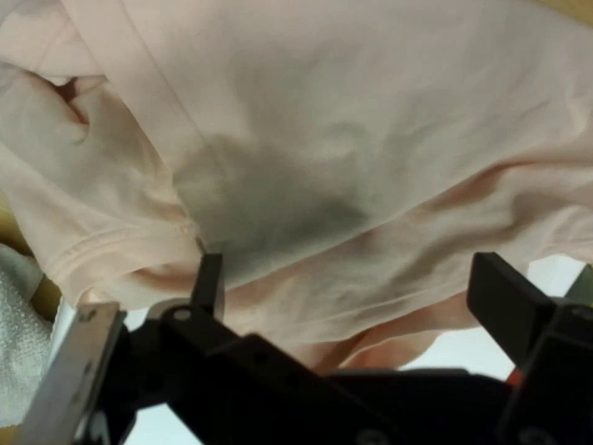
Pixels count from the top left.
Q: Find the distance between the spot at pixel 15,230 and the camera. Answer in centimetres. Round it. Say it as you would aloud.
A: Thirty-six centimetres.
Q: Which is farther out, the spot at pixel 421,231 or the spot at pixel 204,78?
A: The spot at pixel 421,231.
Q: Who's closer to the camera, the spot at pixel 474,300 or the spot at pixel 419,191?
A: The spot at pixel 474,300.
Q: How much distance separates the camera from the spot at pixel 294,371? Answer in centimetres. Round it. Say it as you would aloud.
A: Nine centimetres.
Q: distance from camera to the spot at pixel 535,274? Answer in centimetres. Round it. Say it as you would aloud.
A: Twenty-six centimetres.
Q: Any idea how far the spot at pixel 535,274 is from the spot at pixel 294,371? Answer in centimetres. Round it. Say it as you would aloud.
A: Twenty-two centimetres.
